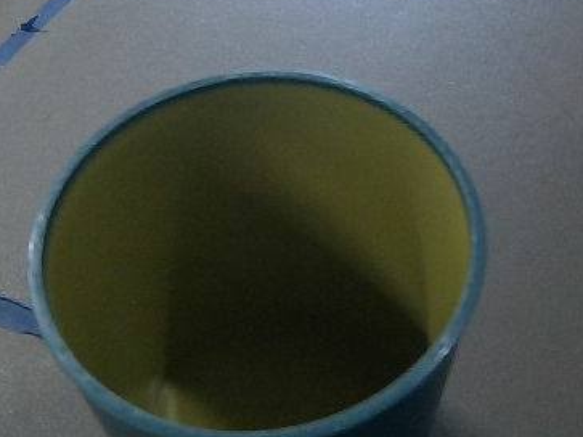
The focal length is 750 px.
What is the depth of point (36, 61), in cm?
32.2
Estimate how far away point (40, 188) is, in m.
0.271
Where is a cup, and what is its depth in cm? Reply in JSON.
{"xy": [260, 307], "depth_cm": 20.8}
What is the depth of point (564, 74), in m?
0.303
